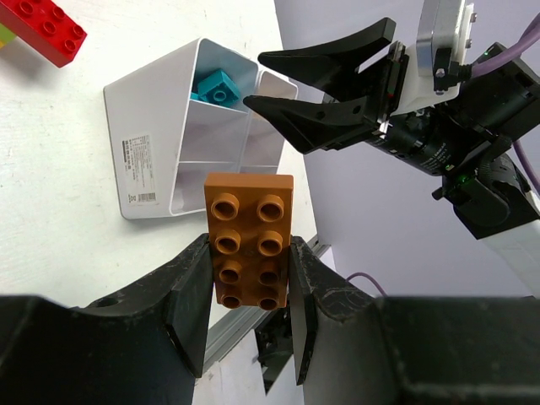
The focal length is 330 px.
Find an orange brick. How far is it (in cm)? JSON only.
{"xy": [249, 240], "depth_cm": 12.7}
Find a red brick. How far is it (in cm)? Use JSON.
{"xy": [42, 29], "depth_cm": 23.5}
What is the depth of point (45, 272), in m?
0.276
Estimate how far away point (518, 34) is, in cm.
58.7
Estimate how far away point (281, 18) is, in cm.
76.7
